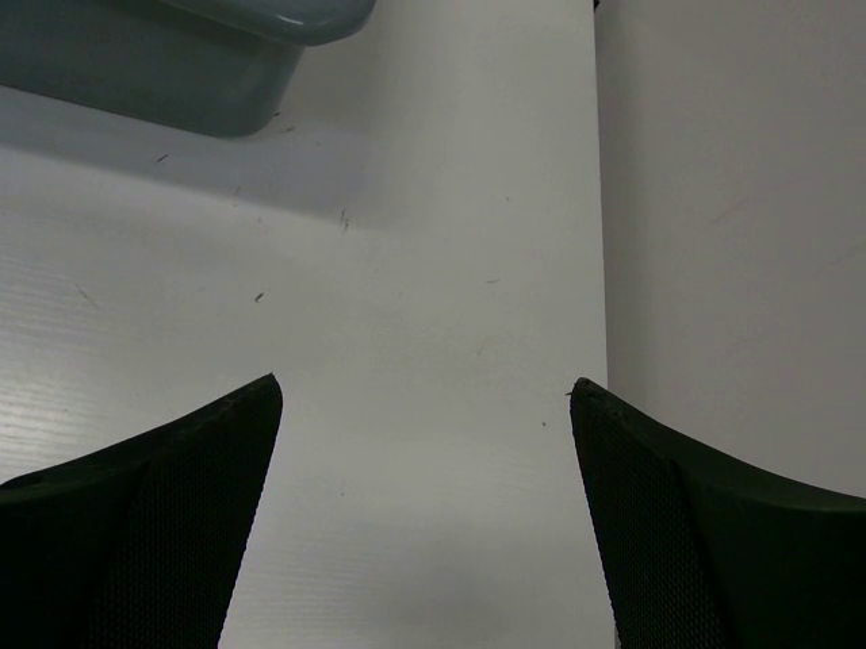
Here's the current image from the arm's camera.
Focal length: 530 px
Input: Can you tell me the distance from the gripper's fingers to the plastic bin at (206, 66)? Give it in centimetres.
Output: The distance separating the plastic bin at (206, 66) from the fingertips is 22.6 cm.
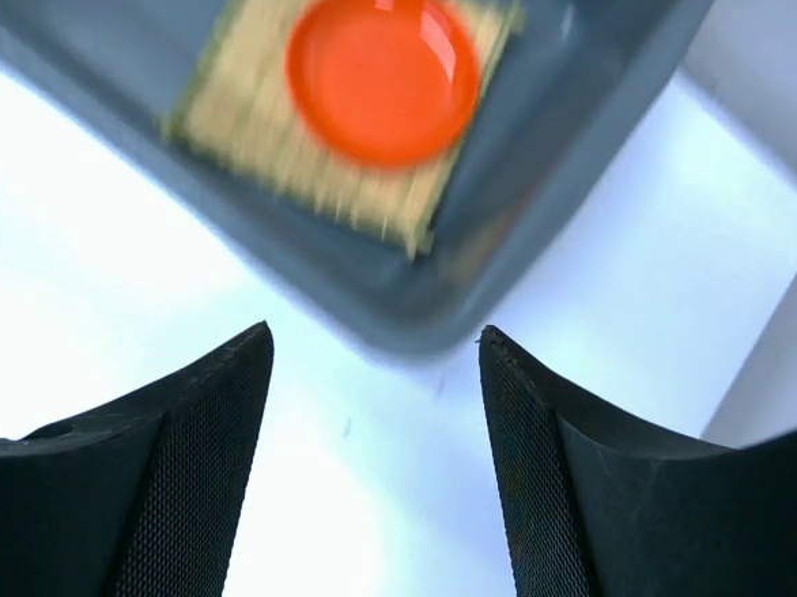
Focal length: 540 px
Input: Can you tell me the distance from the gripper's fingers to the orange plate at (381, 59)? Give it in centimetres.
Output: The distance separating the orange plate at (381, 59) from the fingertips is 32.7 cm.
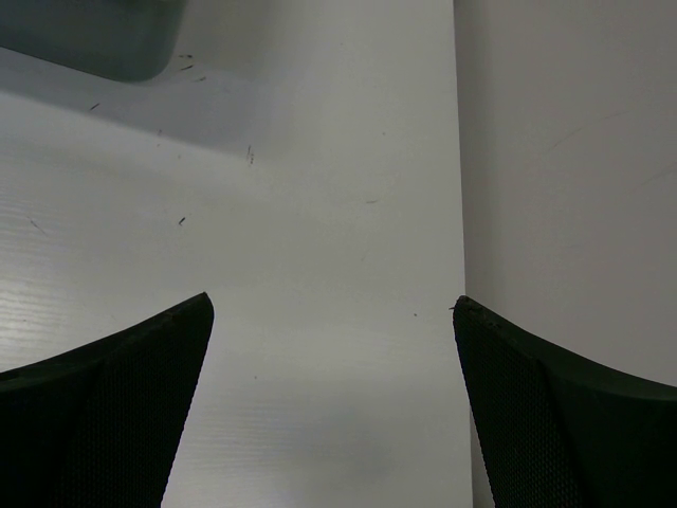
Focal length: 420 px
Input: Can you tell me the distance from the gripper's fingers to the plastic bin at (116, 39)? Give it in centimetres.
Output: The distance separating the plastic bin at (116, 39) from the fingertips is 23.6 cm.
